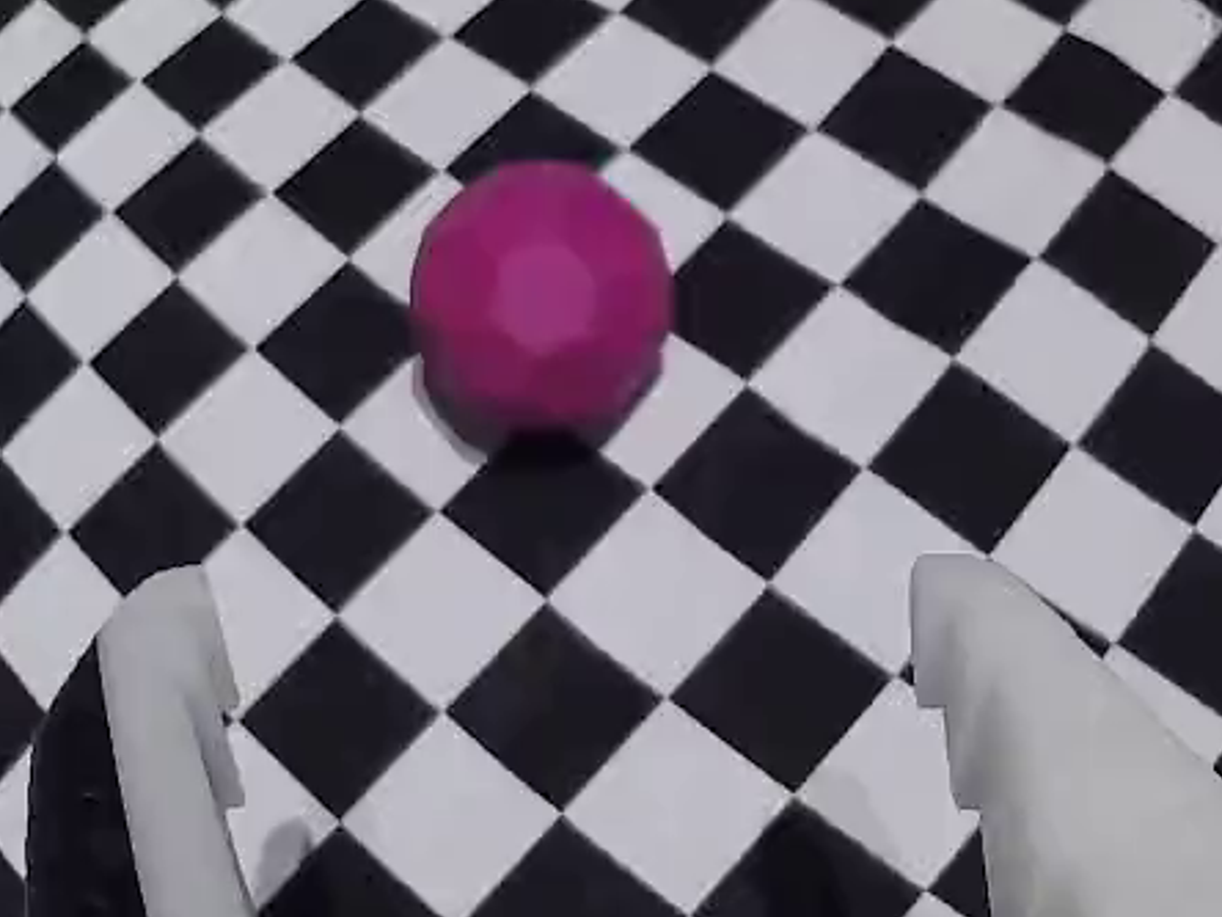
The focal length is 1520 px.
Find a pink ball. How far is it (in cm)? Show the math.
Location: (540, 296)
Edges: (530, 160), (551, 434)
Apparent span = √((551 - 530)² + (434 - 160)²) = 275 px
Physical span ≈ 3.5 cm
Depth = focal length · physical span / apparent span = 1520 · 3.5 / 275 = 19.3 cm
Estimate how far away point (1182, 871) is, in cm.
7.4
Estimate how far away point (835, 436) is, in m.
0.202
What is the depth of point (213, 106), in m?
0.235
